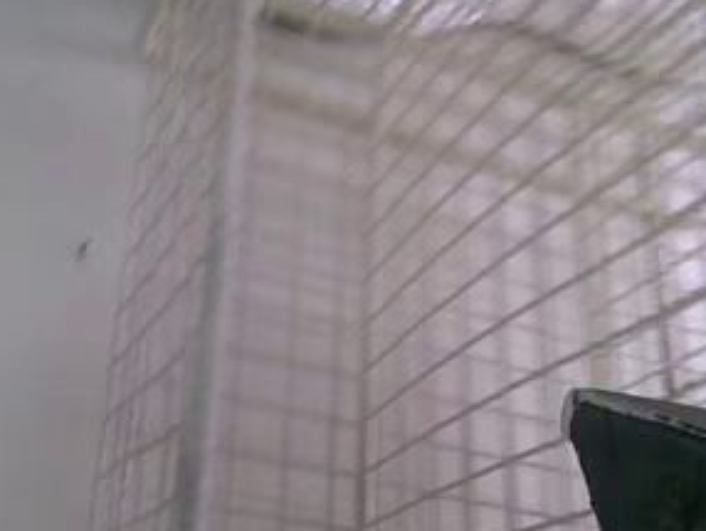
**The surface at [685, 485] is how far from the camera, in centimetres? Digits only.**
8.5

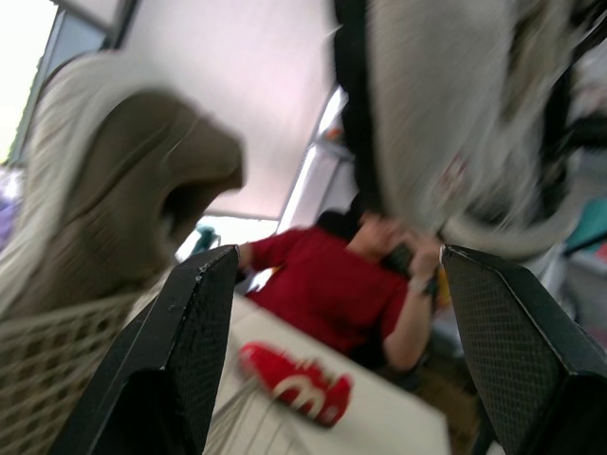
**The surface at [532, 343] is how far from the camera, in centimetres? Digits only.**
6.4

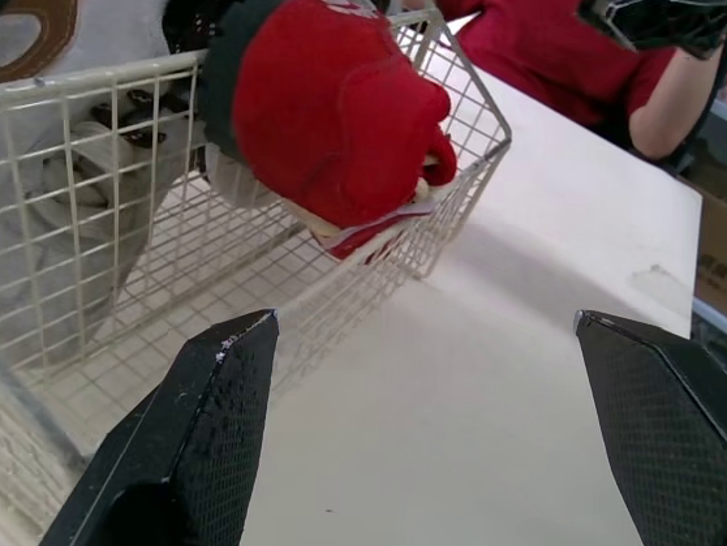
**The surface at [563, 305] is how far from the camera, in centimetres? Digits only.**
37.5

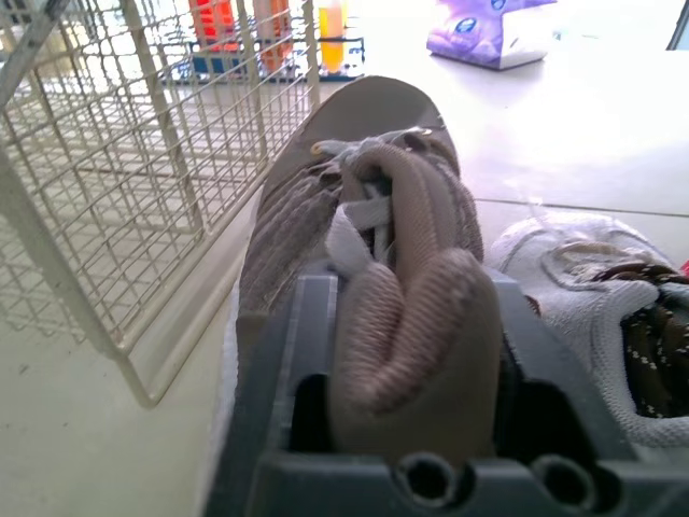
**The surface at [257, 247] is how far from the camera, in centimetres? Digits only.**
12.6

